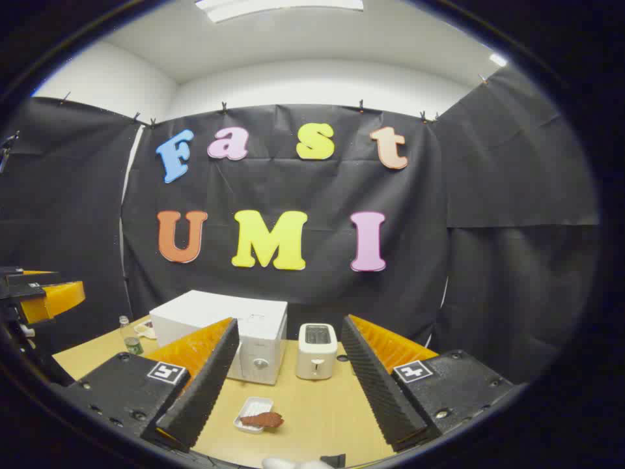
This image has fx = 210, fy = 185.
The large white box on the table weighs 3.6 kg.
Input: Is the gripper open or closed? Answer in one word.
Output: Open
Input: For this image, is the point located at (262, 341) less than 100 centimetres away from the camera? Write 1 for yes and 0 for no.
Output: 1
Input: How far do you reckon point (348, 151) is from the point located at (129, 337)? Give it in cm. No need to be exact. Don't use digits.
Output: One hundred twenty-nine centimetres.
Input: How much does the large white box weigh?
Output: The large white box weighs 3.6 kg.
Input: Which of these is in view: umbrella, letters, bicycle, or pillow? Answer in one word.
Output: Letters
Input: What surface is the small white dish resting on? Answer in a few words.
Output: A light wooden table
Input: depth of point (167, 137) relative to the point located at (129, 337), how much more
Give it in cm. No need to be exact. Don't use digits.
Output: Fifty-eight centimetres.
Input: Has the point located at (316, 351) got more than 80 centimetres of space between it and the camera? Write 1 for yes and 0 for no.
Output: 0
